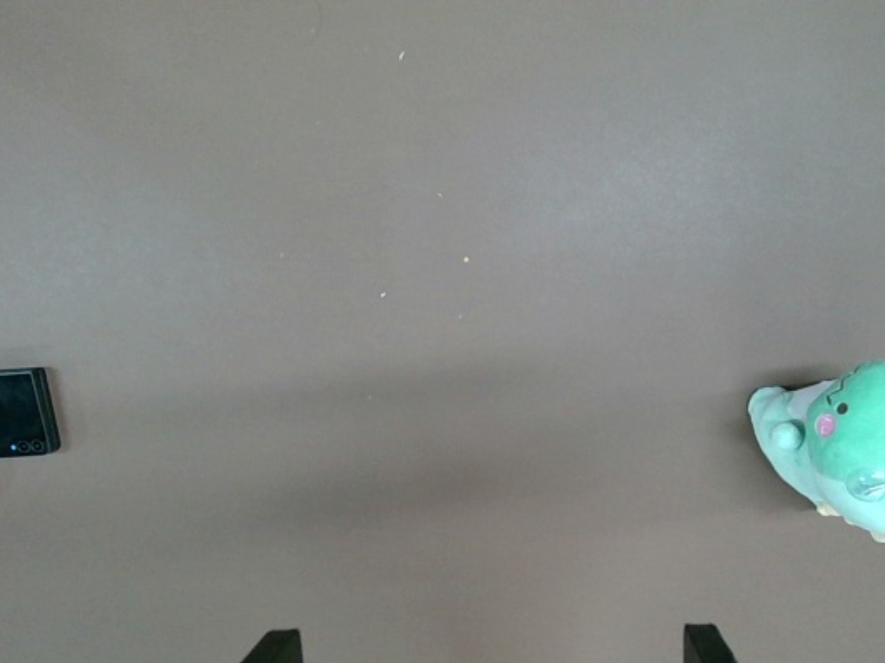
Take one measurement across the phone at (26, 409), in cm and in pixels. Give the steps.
Actual span ≈ 8.6 cm
Opposite edges: (24, 368), (30, 456)
Span in the image = √((30 - 24)² + (456 - 368)²) = 88 px
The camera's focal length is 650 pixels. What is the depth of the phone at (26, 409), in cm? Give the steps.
Distance = focal length × actual span / span in the image = 650 × 8.6 / 88 = 63.5 cm
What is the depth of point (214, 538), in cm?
64.5
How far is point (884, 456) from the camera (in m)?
0.433
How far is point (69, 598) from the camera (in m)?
0.663
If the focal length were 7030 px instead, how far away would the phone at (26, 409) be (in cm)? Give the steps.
Distance = focal length × actual span / span in the image = 7030 × 8.6 / 88 = 687.0 cm
